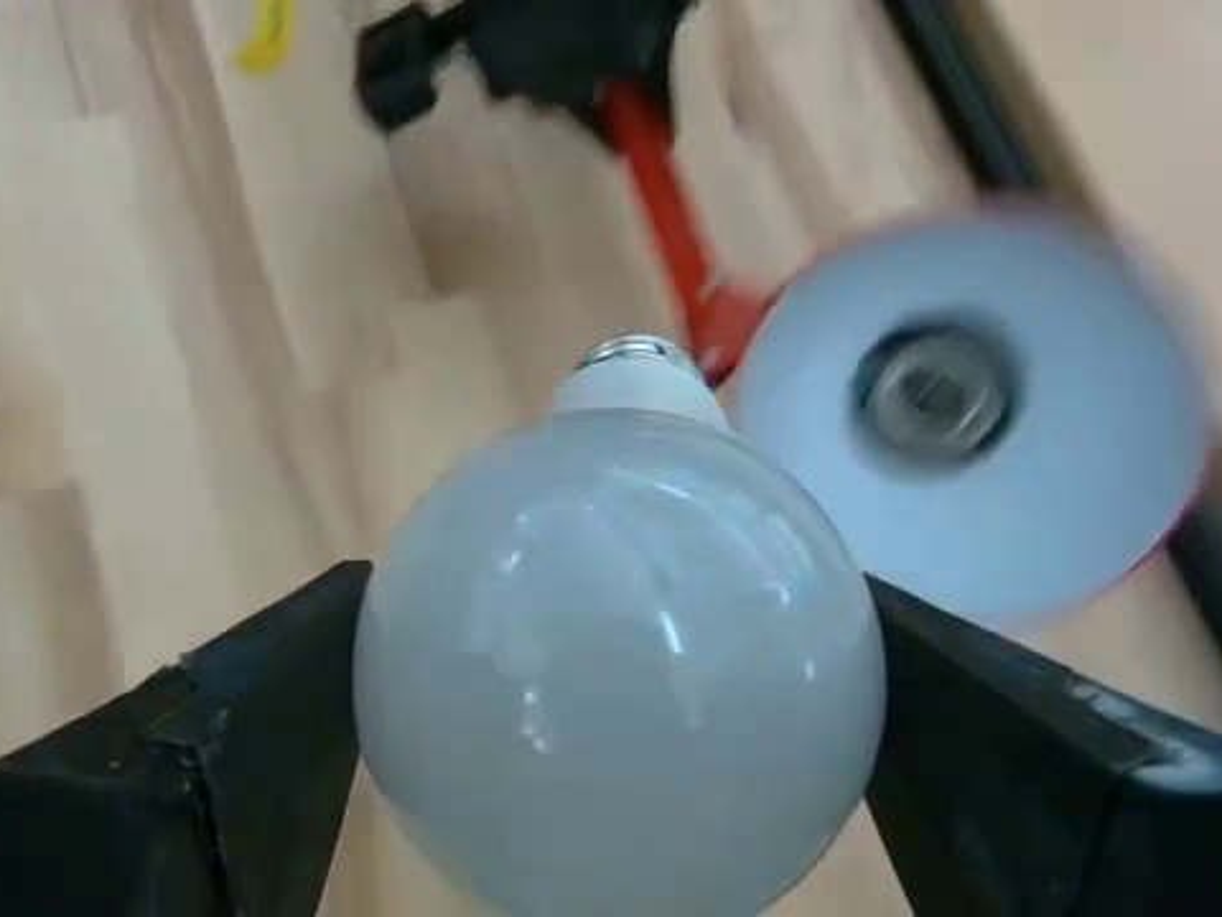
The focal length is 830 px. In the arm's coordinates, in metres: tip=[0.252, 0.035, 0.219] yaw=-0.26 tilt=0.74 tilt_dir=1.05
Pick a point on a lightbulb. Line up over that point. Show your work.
Lightbulb: pixel (622, 663)
Spot straight below the gripper: (608, 605)
Offset right in the picture: about -0.009 m
Offset up in the picture: about -0.011 m
Picture right, in the arm's axes = (cos(yaw), sin(yaw)) = (cos(-0.26), sin(-0.26)) = (0.966, -0.257)
Picture up, in the arm's axes = (-sin(yaw), cos(yaw)) = (0.257, 0.966)
Move = offset right * picture right + offset up * picture up = -0.009 * (0.966, -0.257) + (-0.011) * (0.257, 0.966) = (-0.012, -0.008) m
Target = tip + move = (0.252, 0.035) + (-0.012, -0.008) = (0.240, 0.027) m
Length of the move = sqrt((-0.012)^2 + (-0.008)^2) = 0.014 m
Lined up before moving (within 0.02 m)? 0.014 < 0.02, so yes
